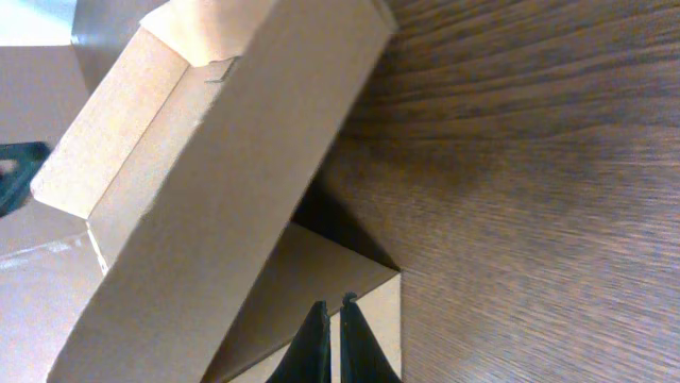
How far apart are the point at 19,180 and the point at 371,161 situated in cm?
32.5

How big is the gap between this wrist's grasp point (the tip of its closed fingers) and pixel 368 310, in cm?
5.5

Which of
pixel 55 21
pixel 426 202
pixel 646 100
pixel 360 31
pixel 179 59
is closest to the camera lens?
pixel 646 100

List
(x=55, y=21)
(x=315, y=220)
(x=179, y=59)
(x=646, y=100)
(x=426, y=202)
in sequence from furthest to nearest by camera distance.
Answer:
(x=55, y=21) → (x=179, y=59) → (x=315, y=220) → (x=426, y=202) → (x=646, y=100)

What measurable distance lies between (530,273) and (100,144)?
0.26m

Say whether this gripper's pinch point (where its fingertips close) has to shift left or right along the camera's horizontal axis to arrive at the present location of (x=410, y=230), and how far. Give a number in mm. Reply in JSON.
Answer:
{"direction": "right", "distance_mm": 31}

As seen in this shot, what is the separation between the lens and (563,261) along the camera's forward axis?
0.10m

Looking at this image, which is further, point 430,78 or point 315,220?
point 315,220

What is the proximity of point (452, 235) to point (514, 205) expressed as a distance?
28mm

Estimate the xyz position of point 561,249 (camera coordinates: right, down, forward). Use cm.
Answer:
(6.6, 1.7, 10.1)

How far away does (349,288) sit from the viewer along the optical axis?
14.5cm

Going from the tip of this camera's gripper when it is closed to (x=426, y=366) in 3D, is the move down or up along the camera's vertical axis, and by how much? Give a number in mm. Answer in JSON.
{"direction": "down", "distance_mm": 47}

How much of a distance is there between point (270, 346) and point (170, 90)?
0.639ft

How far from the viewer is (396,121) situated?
134 millimetres

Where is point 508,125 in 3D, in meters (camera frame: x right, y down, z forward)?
(0.051, -0.019, 0.102)

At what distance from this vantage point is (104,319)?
7.3cm

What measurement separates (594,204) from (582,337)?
0.04 metres

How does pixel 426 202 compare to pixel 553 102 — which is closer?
pixel 553 102

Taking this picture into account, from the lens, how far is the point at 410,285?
0.505ft

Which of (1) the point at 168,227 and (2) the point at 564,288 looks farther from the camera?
(2) the point at 564,288

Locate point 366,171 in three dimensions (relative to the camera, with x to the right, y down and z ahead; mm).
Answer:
(13, -8, 155)

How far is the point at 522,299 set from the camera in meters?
0.11

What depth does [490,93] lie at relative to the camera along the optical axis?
104mm

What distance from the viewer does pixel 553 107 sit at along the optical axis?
0.09 metres

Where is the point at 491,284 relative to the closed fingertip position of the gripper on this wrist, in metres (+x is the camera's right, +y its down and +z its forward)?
(0.055, -0.001, 0.027)

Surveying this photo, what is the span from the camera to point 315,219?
0.20 m
